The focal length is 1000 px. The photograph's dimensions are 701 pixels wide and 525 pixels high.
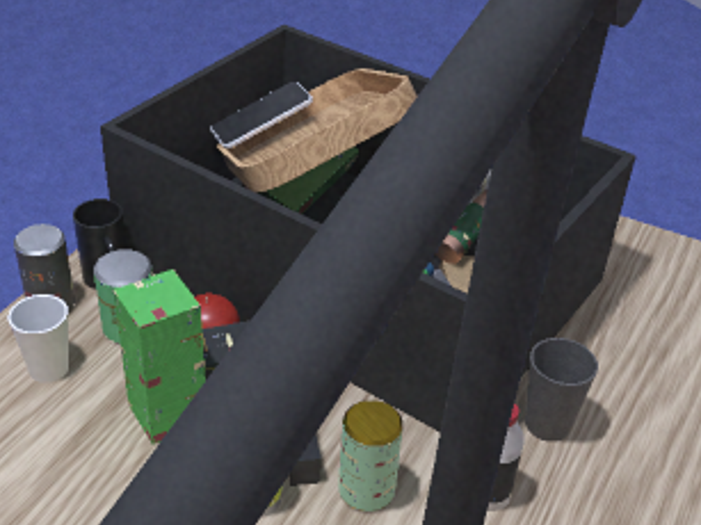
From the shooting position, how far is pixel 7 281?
2.698m

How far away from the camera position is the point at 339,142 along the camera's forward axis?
49.48 inches

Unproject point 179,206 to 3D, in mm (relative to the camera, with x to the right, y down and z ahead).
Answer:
(-229, -74, 1330)

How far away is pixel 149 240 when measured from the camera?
1.414m

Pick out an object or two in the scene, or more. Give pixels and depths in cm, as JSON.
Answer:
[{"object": "box", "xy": [160, 350], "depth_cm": 112.0}, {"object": "cup", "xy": [49, 345], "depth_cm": 122.8}, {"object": "tray", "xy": [313, 117], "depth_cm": 152.3}]

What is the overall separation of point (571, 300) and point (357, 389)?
328 millimetres

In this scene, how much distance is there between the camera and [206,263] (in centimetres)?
135.9

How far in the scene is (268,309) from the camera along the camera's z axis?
41.6 cm

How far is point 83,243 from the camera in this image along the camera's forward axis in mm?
1368

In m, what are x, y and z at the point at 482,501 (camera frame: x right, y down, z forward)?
(0.105, 0.189, 0.797)

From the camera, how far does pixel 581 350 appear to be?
1.217m

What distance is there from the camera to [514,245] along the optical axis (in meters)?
0.646

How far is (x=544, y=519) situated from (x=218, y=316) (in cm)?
47.1

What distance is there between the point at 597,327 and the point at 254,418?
1094mm
